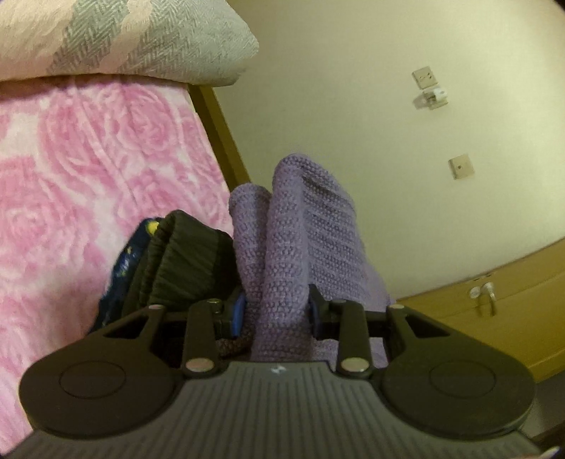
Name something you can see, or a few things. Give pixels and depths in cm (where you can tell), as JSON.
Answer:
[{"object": "pink rose-patterned blanket", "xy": [87, 169], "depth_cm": 22.3}, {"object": "purple knitted sweater", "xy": [301, 240]}, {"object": "yellow cabinet", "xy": [496, 303], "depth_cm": 81.4}]

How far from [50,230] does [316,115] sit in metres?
1.12

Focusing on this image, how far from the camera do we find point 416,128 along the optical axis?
3.040 ft

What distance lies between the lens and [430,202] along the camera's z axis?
0.99 m

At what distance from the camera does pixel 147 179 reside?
28.6 cm

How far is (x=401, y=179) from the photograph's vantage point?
1.02 m

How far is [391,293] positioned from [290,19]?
1.43 m

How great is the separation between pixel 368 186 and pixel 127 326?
1125 mm

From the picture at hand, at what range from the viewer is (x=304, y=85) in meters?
1.08

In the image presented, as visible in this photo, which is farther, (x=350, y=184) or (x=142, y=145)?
(x=350, y=184)

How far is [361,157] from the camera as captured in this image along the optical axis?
3.513 ft

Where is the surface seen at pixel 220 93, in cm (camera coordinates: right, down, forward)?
(-33.4, -74.1, 127.6)

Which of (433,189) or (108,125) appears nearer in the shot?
(108,125)

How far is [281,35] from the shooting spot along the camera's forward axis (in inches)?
41.00

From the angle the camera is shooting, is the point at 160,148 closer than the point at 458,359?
No

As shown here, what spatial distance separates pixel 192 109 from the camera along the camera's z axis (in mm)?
399

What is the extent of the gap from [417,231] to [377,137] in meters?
0.44

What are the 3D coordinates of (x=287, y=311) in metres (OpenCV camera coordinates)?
(0.002, 0.038, 0.117)
